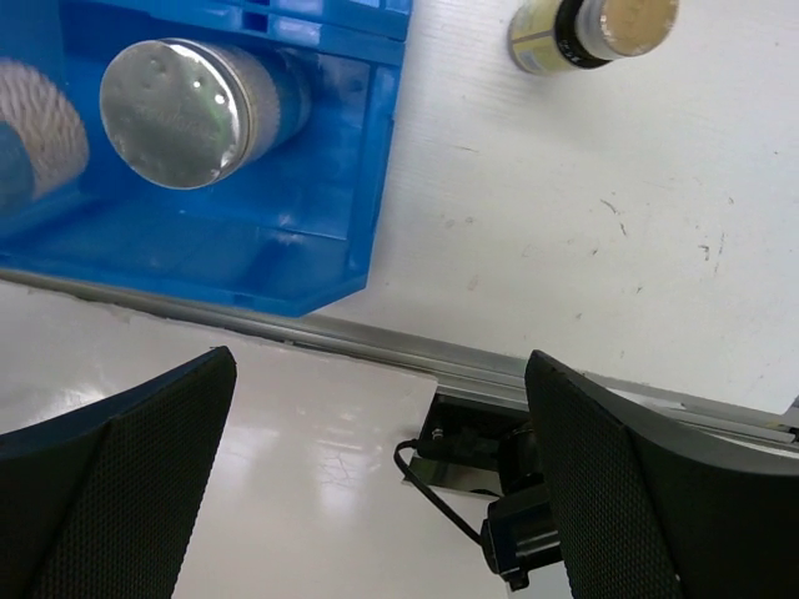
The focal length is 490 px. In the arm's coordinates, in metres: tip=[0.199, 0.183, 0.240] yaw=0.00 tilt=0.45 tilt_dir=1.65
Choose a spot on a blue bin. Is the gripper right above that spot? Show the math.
Blue bin: pixel (312, 237)
Where the gripper would land: (405, 193)
Gap right in the picture ≈ -0.069 m
Gap up in the picture ≈ -0.032 m
Picture right, in the arm's axes = (cos(yaw), sin(yaw)) = (cos(0.00), sin(0.00)) = (1.000, 0.000)
Picture up, in the arm's axes = (-sin(yaw), cos(yaw)) = (0.000, 1.000)
Move = gap right * picture right + gap up * picture up = -0.069 * (1.000, 0.000) + (-0.032) * (0.000, 1.000) = (-0.069, -0.032) m
Goal = tip + move = (0.199, 0.183) + (-0.069, -0.032) = (0.130, 0.151) m
Distance to move = sqrt((-0.069)^2 + (-0.032)^2) = 0.076 m
Lined up (within 0.02 m)? 0.076 >= 0.02, so no
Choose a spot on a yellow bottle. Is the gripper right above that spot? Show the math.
Yellow bottle: pixel (549, 35)
Where the gripper would land: (405, 193)
Gap right in the picture ≈ 0.071 m
Gap up in the picture ≈ 0.097 m
Picture right, in the arm's axes = (cos(yaw), sin(yaw)) = (cos(0.00), sin(0.00)) = (1.000, 0.000)
Picture up, in the arm's axes = (-sin(yaw), cos(yaw)) = (0.000, 1.000)
Move = gap right * picture right + gap up * picture up = 0.071 * (1.000, 0.000) + 0.097 * (0.000, 1.000) = (0.071, 0.097) m
Goal = tip + move = (0.199, 0.183) + (0.071, 0.097) = (0.270, 0.280) m
Distance to move = sqrt(0.071^2 + 0.097^2) = 0.120 m
Lined up (within 0.02 m)? 0.120 >= 0.02, so no
